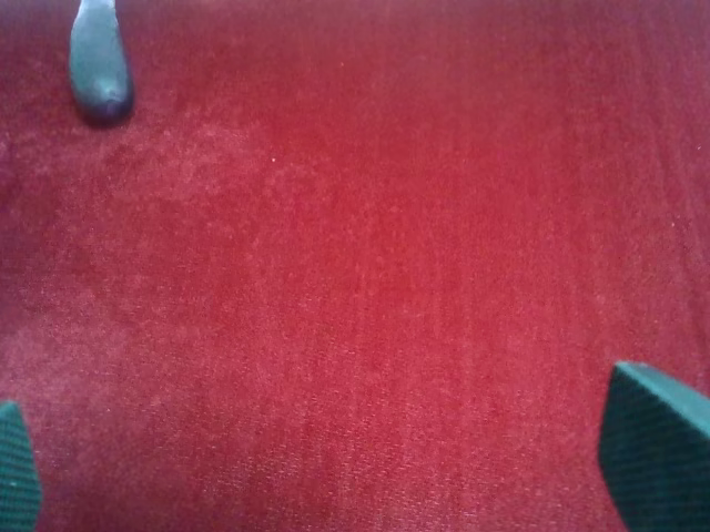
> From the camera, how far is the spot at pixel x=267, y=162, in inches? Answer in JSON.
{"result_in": 19.1}
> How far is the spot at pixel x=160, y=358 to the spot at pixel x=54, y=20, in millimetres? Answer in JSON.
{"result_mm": 355}
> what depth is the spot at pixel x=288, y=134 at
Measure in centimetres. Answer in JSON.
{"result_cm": 49.8}
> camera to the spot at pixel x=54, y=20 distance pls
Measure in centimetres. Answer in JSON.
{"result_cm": 58.8}
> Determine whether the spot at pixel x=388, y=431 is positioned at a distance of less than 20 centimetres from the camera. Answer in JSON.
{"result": false}
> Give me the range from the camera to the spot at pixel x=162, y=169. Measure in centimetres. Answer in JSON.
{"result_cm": 48.8}
